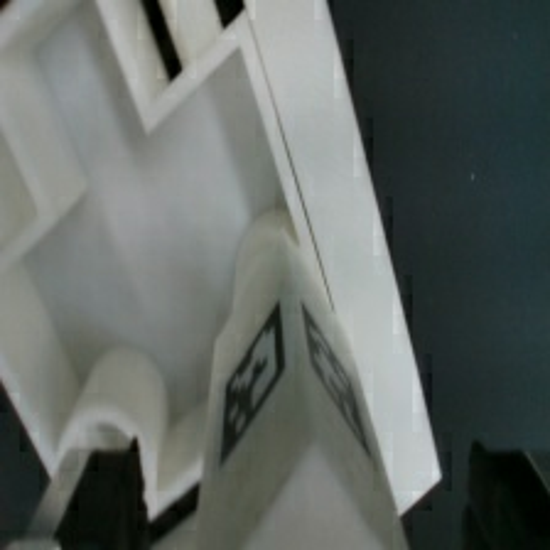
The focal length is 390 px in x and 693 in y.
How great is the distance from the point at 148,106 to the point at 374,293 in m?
0.076

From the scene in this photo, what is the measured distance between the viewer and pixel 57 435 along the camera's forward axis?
13.9cm

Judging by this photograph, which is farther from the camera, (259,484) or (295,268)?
(295,268)

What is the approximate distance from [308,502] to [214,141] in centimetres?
9.5

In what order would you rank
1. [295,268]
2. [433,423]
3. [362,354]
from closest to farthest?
[295,268]
[362,354]
[433,423]

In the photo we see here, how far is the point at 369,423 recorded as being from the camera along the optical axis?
100 millimetres

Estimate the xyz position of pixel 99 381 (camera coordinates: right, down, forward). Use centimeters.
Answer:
(-6.6, 2.3, 14.4)

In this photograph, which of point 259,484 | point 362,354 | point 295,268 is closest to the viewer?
point 259,484

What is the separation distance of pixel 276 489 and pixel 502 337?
0.141m

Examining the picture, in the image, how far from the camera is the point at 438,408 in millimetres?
172

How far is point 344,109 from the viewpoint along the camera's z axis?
0.373 feet

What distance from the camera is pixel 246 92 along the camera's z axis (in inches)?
5.44

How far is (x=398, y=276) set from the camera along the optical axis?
0.517ft

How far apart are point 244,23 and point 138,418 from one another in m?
0.084

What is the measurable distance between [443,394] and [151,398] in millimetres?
123

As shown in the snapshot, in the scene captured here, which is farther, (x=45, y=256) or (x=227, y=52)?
(x=45, y=256)

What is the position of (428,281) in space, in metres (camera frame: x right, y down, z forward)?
(0.061, 0.002, 0.159)

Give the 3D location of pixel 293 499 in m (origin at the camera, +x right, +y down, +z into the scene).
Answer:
(0.002, 0.021, 0.063)

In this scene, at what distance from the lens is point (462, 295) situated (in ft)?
0.529

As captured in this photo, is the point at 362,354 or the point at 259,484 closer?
the point at 259,484

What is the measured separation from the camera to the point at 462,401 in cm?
17.2

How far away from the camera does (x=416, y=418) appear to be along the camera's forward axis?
0.137 meters

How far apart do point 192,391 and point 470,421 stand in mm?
122
